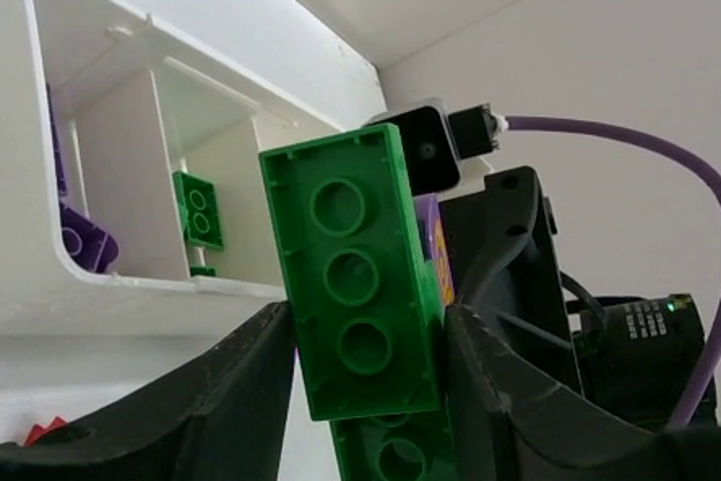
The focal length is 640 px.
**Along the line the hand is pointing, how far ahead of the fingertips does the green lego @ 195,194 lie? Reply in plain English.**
196mm in the pointing direction.

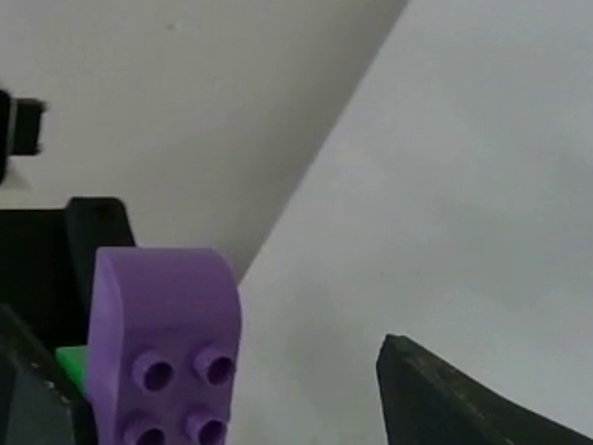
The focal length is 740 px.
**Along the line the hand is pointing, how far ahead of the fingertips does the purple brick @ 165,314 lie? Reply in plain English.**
14mm in the pointing direction.

